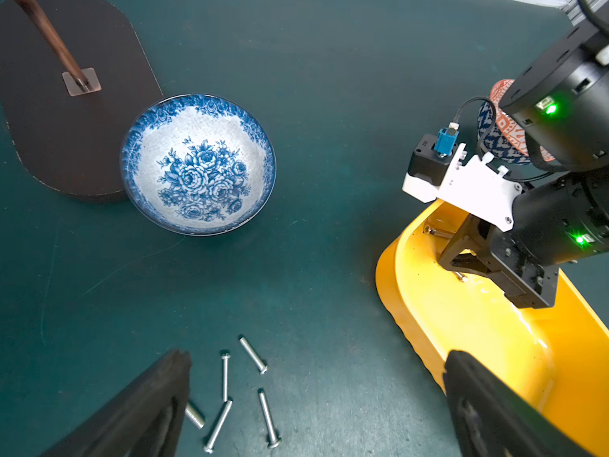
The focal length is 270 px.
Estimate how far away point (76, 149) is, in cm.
22.7
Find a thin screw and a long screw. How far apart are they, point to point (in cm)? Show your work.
Thin screw: at (243, 340), depth ≈ 23.0 cm
Long screw: at (224, 356), depth ≈ 22.4 cm
Difference across the image ≈ 1.6 cm
Depth difference = 23.0 - 22.4 = 0.6 cm
Distance = √(difference across the image² + depth difference²) = √(1.6² + 0.6²) = 1.7 cm
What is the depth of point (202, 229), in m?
0.21
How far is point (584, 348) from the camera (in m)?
0.28
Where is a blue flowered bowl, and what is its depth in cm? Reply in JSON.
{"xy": [198, 165], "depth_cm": 25.6}
